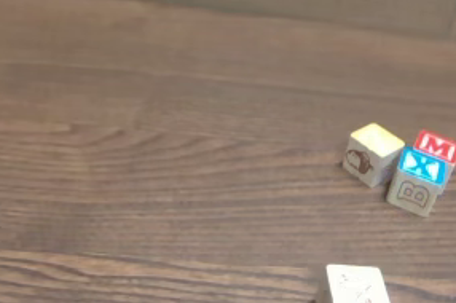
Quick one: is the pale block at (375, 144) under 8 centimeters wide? Yes
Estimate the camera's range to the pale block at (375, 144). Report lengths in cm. About 36.8 centimeters
